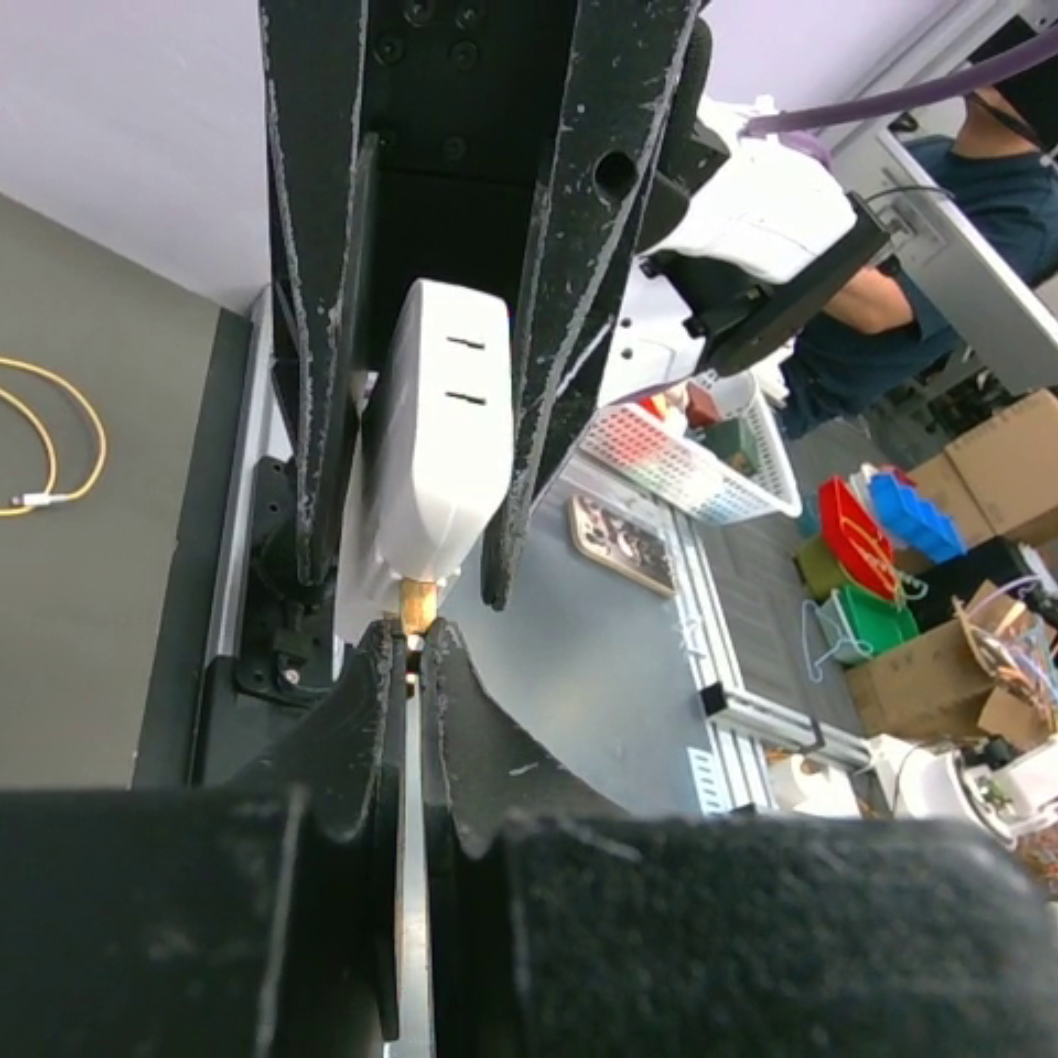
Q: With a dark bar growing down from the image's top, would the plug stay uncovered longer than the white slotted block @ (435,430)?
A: yes
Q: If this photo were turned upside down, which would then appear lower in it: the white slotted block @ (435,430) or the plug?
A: the white slotted block
